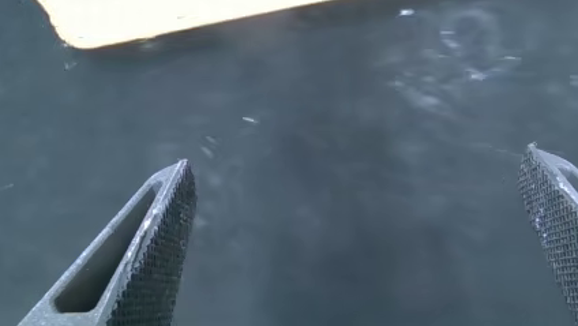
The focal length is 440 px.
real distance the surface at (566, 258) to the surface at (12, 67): 43 cm
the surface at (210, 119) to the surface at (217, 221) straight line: 9 cm
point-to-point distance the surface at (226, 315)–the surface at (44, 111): 23 cm
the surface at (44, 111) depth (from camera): 38 cm
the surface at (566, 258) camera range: 9 cm
